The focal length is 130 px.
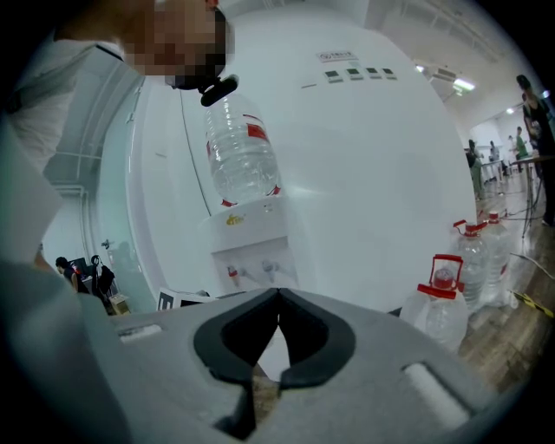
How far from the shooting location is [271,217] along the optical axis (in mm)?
318

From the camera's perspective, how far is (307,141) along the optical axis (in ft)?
1.820

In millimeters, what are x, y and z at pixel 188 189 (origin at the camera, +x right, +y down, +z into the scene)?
(-550, -197, 700)

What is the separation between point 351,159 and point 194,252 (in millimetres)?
1016

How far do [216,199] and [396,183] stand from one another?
921mm

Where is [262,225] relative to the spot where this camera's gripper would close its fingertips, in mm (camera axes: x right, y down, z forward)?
(-32, -44, 218)

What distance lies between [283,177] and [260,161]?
20.7 centimetres

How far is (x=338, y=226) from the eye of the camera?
56.3 cm

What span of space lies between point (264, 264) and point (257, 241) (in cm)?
8.6

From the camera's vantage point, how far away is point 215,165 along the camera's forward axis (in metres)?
0.408

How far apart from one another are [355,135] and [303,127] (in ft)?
0.840

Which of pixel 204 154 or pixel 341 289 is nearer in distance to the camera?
pixel 341 289

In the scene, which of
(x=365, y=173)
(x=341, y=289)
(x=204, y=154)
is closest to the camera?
(x=365, y=173)

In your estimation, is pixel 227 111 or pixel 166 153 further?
pixel 166 153

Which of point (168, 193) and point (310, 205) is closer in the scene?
point (310, 205)

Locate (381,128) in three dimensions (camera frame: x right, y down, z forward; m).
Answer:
(0.523, -0.466, 0.467)

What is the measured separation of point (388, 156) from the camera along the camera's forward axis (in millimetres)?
479

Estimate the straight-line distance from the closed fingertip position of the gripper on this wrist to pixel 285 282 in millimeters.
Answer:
293

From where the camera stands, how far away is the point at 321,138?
1.772 feet

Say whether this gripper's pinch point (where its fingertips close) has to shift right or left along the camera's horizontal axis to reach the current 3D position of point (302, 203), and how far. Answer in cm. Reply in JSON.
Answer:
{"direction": "right", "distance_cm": 11.9}

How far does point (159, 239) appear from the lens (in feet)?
1.940

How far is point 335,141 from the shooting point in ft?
1.735

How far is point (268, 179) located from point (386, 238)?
0.602 meters

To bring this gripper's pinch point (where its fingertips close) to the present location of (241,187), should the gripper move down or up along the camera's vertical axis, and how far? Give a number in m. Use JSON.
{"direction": "up", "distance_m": 0.167}

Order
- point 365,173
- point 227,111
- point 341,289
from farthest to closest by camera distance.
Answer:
point 341,289
point 365,173
point 227,111

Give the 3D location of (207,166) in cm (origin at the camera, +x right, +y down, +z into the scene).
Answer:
(-39.9, -31.4, 65.6)

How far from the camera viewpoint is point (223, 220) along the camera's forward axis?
0.348 metres
